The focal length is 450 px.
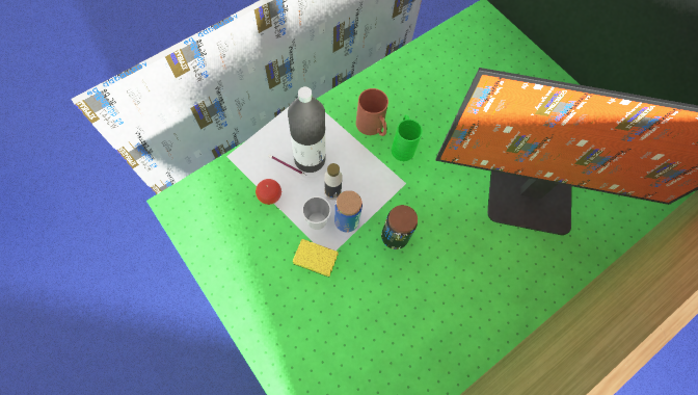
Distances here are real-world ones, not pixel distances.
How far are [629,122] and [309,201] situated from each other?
27.56 inches

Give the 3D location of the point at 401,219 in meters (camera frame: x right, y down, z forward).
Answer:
(0.122, 0.052, 1.062)

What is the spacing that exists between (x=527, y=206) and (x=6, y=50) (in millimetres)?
2560

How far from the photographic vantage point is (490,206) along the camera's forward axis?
4.040ft

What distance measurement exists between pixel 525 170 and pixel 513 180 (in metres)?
0.16

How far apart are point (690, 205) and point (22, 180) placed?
2.47 meters

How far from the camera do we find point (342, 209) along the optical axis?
107.1 cm

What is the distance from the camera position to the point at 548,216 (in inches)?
48.33

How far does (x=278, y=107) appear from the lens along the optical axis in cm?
178.1

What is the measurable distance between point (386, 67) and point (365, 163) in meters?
0.34

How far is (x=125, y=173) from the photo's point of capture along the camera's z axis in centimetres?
203.5

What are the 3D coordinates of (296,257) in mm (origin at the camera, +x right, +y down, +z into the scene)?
(-132, 150, 1136)

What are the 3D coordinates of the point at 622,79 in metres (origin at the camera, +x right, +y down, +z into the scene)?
(0.754, -0.325, 1.283)

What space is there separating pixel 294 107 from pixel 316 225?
29.5 centimetres

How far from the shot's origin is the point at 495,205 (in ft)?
4.05

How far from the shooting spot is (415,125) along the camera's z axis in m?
1.21

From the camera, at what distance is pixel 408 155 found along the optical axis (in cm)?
125.2

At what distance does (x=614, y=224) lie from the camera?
123.9 cm
